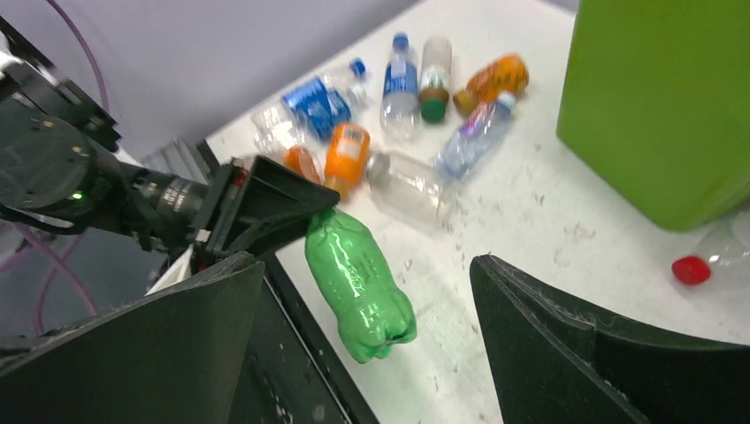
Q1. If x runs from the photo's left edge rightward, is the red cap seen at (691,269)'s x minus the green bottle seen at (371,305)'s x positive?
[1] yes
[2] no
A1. 1

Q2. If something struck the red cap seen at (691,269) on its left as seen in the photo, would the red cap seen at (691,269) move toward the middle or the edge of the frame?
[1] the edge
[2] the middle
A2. 1

